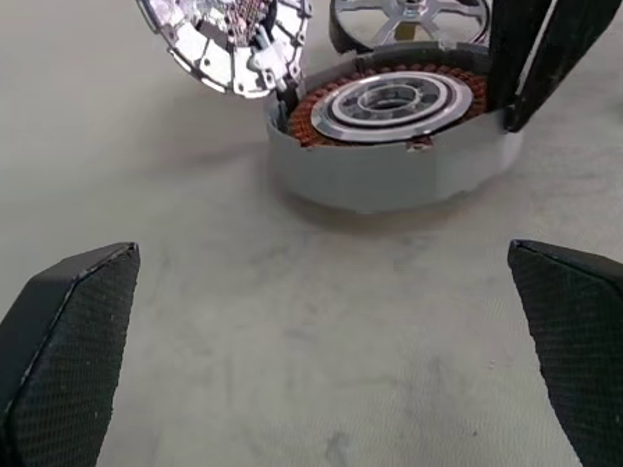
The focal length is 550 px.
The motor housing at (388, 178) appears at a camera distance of 0.178 m.
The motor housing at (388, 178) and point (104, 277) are 0.115 m apart.
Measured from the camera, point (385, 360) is 0.145 m away.
